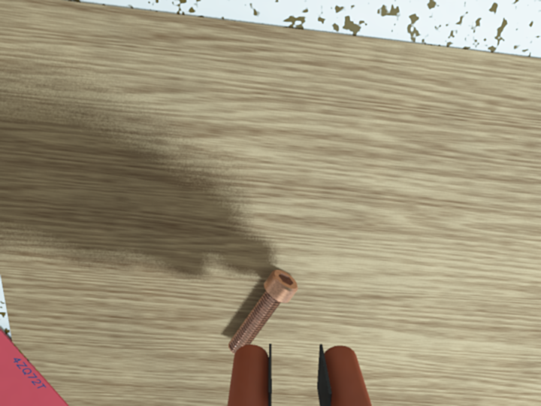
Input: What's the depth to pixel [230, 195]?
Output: 17.7 centimeters
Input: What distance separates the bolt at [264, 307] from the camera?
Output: 18.7 centimeters
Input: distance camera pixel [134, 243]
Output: 18.5 centimeters
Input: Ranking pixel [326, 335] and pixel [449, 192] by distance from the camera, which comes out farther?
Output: Pixel [326, 335]
